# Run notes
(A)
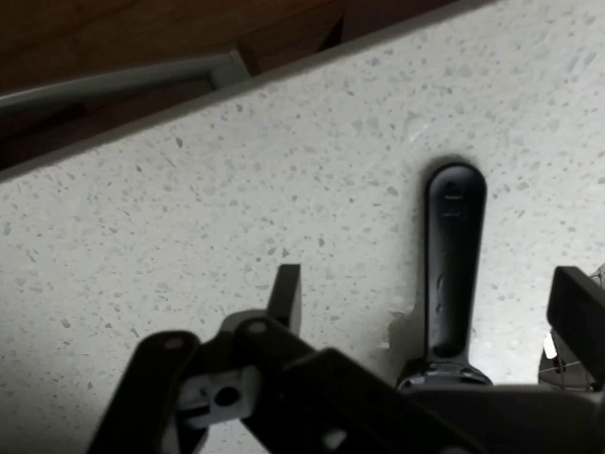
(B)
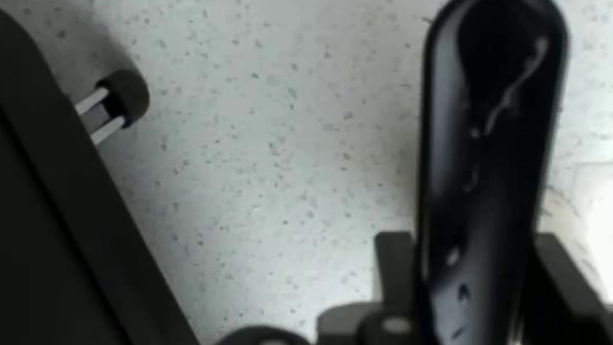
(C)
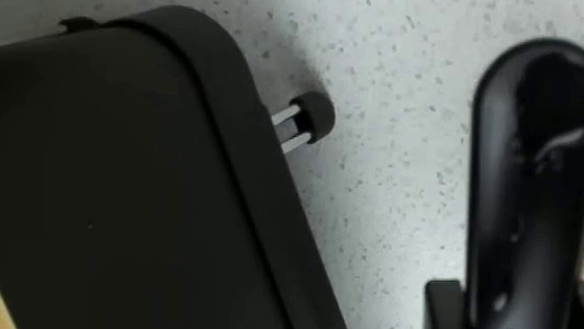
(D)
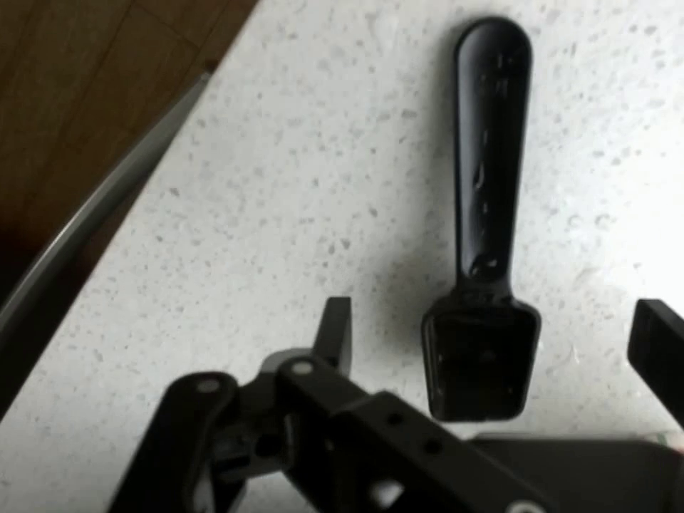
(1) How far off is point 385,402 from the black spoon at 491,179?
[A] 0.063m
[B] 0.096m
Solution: B
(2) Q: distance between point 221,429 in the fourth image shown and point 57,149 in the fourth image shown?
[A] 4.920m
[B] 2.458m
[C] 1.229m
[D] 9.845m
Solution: C
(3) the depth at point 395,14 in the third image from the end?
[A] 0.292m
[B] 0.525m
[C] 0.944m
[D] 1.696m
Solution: A
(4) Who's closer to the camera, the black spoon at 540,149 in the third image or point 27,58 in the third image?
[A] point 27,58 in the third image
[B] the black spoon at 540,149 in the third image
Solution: B
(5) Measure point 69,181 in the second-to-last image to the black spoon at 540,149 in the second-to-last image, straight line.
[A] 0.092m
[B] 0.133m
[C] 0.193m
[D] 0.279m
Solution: B
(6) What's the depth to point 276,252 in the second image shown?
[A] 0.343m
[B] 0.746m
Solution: A
